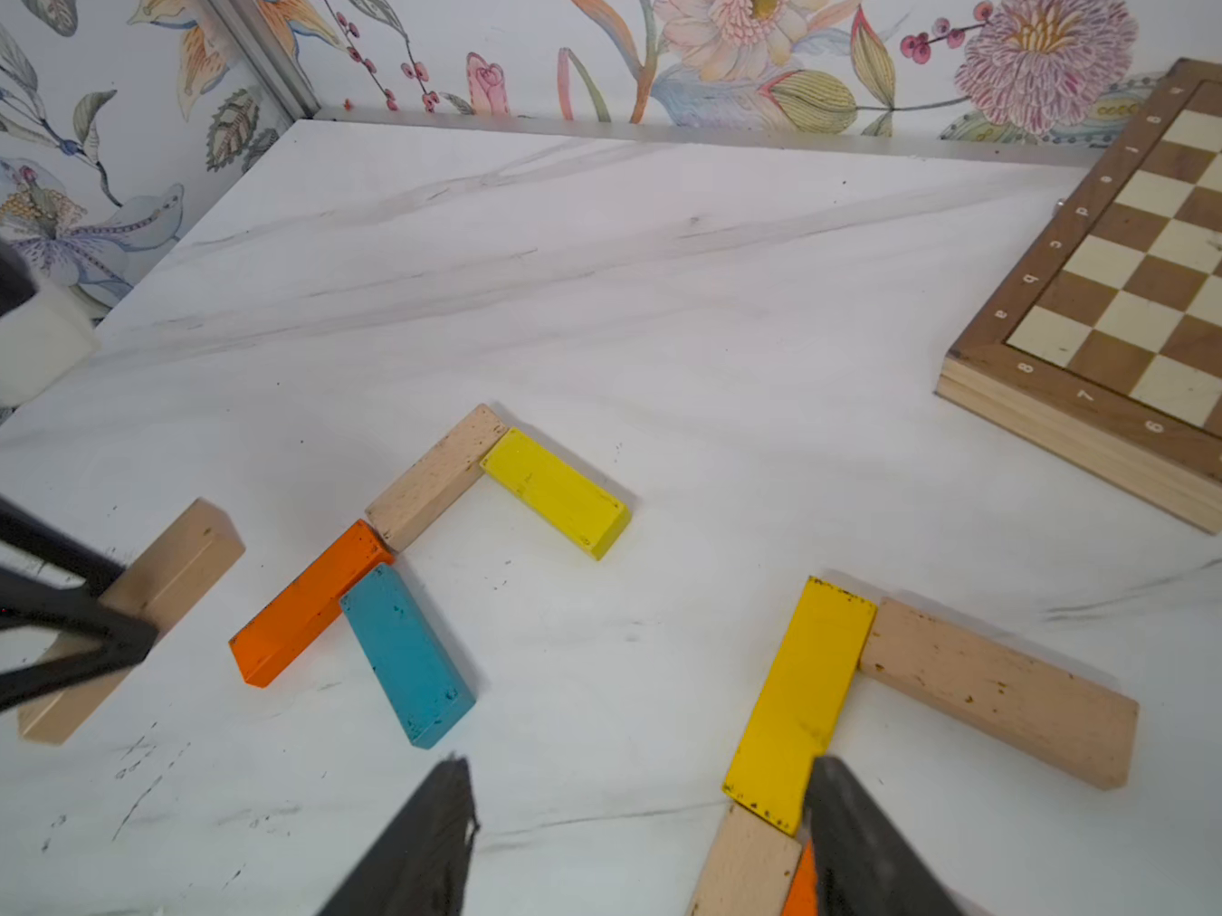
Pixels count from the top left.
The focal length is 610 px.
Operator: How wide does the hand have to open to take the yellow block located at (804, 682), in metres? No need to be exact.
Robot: Close to 0.03 m.
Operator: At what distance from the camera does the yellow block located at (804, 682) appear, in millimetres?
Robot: Approximately 246 mm.
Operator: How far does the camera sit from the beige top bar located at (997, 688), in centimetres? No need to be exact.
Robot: Somewhere near 23 cm.
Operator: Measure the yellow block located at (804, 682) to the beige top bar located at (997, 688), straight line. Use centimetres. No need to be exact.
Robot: 7 cm
